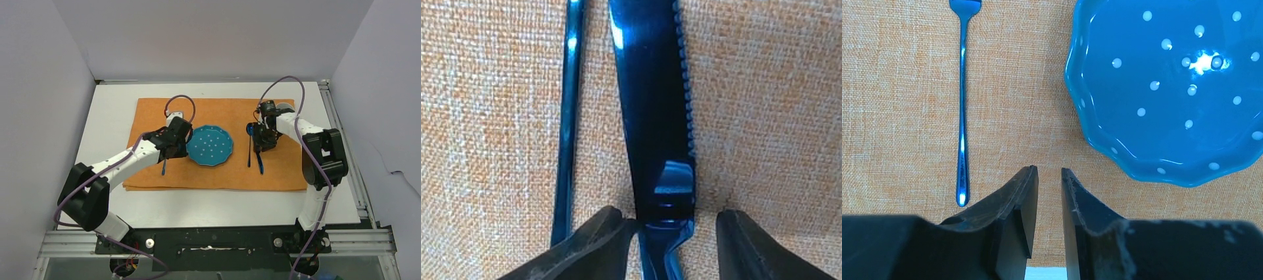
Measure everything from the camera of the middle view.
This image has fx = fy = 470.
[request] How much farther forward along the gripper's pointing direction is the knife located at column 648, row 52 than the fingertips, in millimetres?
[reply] I'd say 17 mm.
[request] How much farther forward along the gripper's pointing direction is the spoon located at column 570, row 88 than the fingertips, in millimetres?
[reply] I'd say 18 mm.
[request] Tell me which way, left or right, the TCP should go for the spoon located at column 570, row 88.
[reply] Left, judging by the image.
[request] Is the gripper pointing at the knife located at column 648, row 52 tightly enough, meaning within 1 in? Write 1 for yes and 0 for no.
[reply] 0
